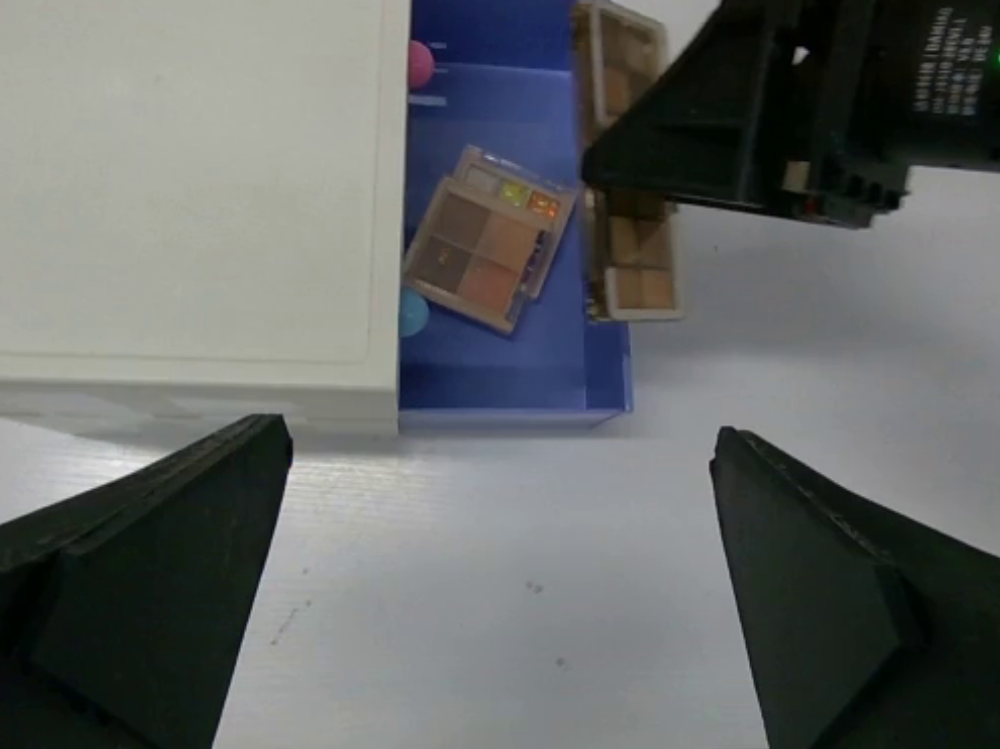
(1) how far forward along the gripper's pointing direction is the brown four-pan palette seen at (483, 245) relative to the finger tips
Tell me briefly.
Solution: About 235 millimeters.
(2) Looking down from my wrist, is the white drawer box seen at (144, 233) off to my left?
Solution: yes
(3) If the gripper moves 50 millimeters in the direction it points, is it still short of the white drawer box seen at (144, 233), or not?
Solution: yes
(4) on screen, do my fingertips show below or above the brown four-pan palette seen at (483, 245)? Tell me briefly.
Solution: In the photo, the fingertips are below the brown four-pan palette seen at (483, 245).
